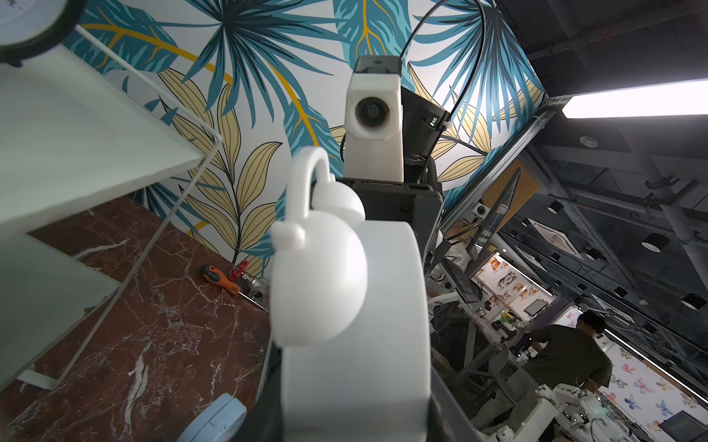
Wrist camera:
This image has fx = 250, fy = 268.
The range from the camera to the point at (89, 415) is 0.30 m.
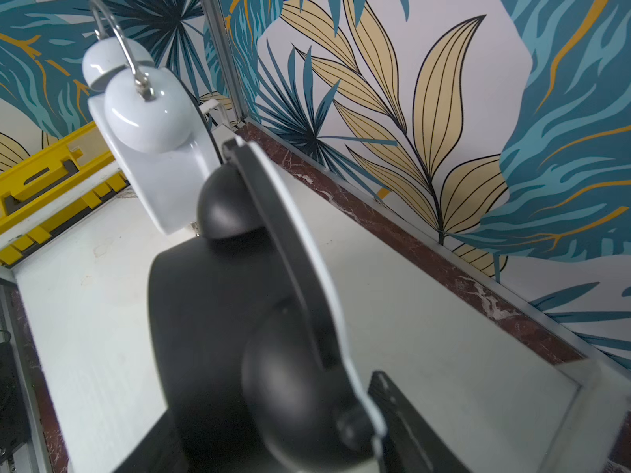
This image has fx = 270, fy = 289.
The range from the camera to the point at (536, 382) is 0.14 m.
